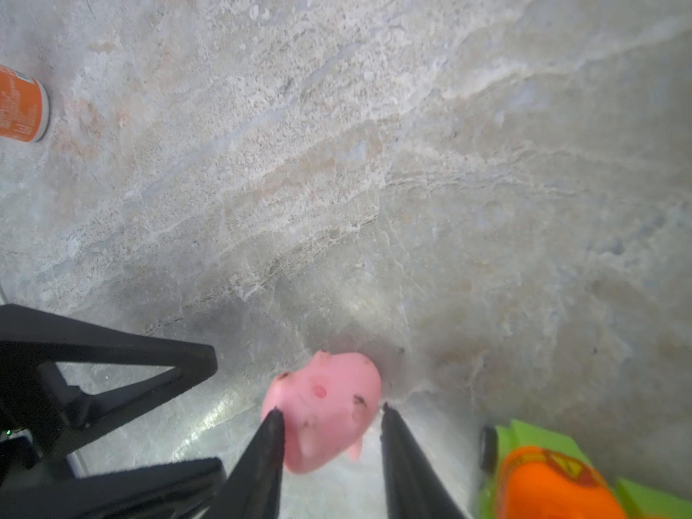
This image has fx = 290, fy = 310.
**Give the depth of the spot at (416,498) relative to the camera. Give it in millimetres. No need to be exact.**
Around 61 millimetres

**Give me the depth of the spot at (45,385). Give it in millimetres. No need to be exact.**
Around 105 millimetres

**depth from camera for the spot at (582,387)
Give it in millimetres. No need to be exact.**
Around 99 millimetres

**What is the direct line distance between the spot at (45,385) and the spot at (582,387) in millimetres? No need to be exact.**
Around 191 millimetres

